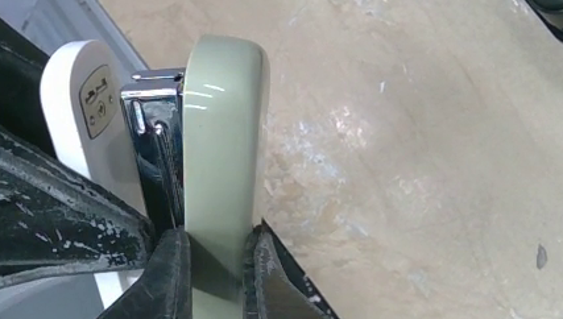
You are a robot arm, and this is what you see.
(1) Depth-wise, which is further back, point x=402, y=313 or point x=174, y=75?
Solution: Point x=402, y=313
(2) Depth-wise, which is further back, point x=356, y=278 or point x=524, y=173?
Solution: Point x=356, y=278
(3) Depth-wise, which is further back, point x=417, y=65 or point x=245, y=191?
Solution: Point x=417, y=65
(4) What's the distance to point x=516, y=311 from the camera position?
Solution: About 36.7 centimeters
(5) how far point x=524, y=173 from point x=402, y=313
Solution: About 12.5 centimeters
